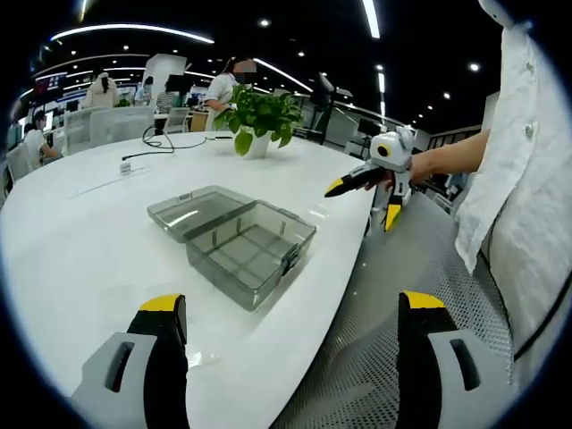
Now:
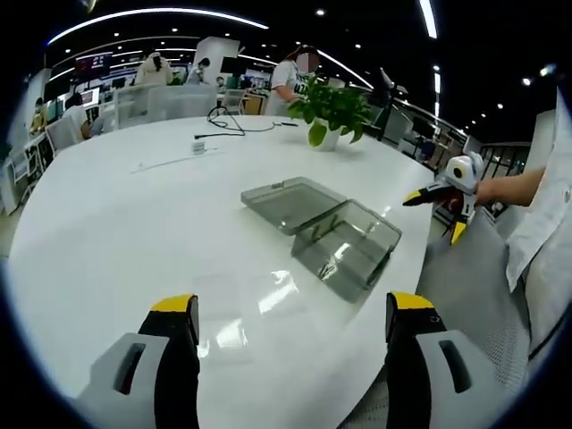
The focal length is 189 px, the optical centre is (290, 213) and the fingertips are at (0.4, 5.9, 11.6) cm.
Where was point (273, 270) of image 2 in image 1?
[169, 280]
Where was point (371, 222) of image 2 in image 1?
[283, 222]
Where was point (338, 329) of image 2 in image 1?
[234, 339]
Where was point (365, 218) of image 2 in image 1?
[276, 218]
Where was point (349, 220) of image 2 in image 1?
[261, 222]
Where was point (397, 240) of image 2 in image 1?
[309, 236]
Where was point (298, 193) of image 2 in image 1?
[208, 202]
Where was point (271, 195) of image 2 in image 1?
[178, 207]
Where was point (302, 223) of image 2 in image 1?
[191, 230]
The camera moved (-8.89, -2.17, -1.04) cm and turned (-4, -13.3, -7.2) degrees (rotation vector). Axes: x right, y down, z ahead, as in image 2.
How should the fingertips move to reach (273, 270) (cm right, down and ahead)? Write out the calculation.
In image 1: (169, 280)
Lens distortion: too large to triangulate
Depth by eye: about 23.4 cm
Right of the camera: about -2.1 cm
Down from the camera: about 7.3 cm
Offset = (right, down, depth) - fingertips = (-2.1, 7.3, 23.4) - (0.4, 5.9, 11.6) = (-2.5, 1.4, 11.8) cm
Between the fingers? no
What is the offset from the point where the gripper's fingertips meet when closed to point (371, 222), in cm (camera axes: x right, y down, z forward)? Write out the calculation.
In image 1: (283, 222)
Lens distortion: too large to triangulate
Depth by eye: about 32.2 cm
Right of the camera: about 14.8 cm
Down from the camera: about 1.7 cm
Offset = (right, down, depth) - fingertips = (14.8, 1.7, 32.2) - (0.4, 5.9, 11.6) = (14.4, -4.2, 20.6) cm
Between the fingers? no
